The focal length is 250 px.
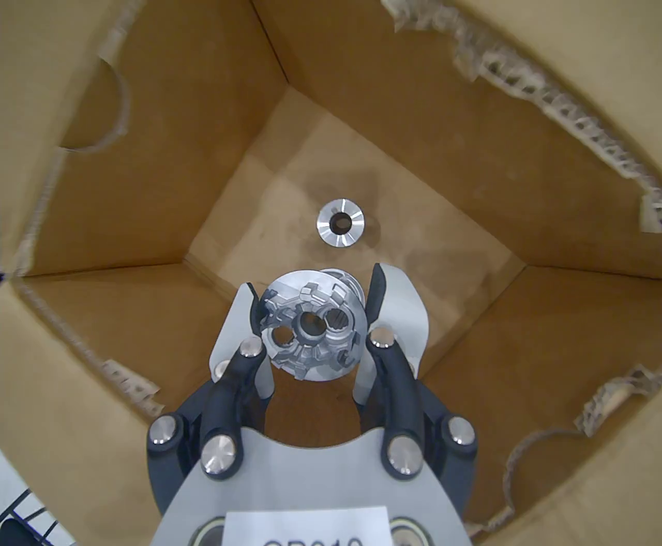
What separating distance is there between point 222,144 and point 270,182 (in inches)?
2.29

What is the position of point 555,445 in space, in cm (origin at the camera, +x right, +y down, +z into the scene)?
(11.5, 9.0, 11.5)

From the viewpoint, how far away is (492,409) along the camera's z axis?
6.33 inches

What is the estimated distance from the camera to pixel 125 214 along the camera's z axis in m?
0.182

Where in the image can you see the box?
(155, 154)

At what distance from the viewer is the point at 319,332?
0.114 metres

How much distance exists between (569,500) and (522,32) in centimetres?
20.1

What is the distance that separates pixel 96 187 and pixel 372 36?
183 millimetres

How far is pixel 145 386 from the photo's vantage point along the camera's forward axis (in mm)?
142

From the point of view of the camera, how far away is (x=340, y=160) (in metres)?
0.251

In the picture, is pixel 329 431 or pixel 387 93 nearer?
pixel 387 93

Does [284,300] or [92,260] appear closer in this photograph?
[284,300]

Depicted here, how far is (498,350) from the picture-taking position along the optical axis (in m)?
0.194

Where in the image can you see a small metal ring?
(340, 224)

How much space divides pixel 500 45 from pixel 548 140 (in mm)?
45

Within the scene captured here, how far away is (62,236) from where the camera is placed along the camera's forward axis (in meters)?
0.150

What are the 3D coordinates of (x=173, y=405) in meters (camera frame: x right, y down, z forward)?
(-0.090, 0.082, 0.145)

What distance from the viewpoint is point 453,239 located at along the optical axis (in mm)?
244

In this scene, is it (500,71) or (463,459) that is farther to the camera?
(500,71)
